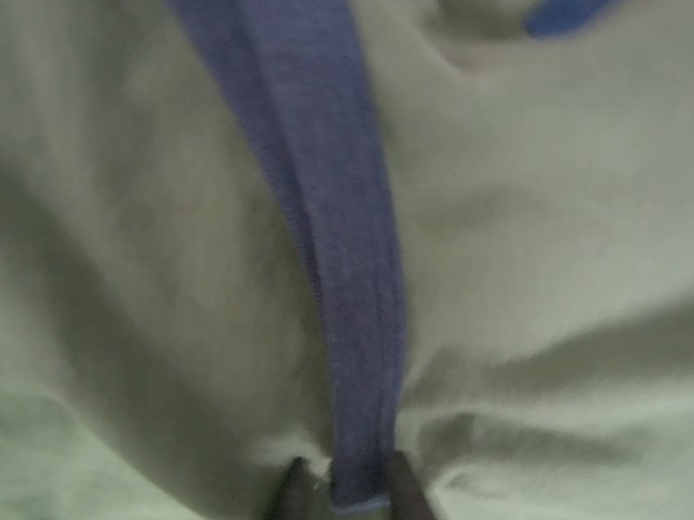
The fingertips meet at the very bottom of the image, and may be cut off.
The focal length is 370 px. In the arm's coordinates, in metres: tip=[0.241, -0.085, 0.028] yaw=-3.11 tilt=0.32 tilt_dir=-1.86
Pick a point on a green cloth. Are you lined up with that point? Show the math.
Green cloth: at (20, 151)
Going straight down, the gripper lands at: (339, 455)
Error right in the image ≈ -0.075 m
Error up in the image ≈ 0.078 m
Image right, in the arm's axes = (cos(yaw), sin(yaw)) = (cos(-3.11), sin(-3.11)) = (-1.000, -0.032)
Image up, in the arm's axes = (-sin(yaw), cos(yaw)) = (0.032, -1.000)
Move = error right * image right + error up * image up = -0.075 * (-1.000, -0.032) + 0.078 * (0.032, -1.000) = (0.077, -0.076) m
Target = tip + move = (0.241, -0.085) + (0.077, -0.076) = (0.318, -0.161) m
Length of the move = sqrt(0.077^2 + (-0.076)^2) = 0.108 m
Lined up (within 0.02 m)? 0.108 >= 0.02, so no
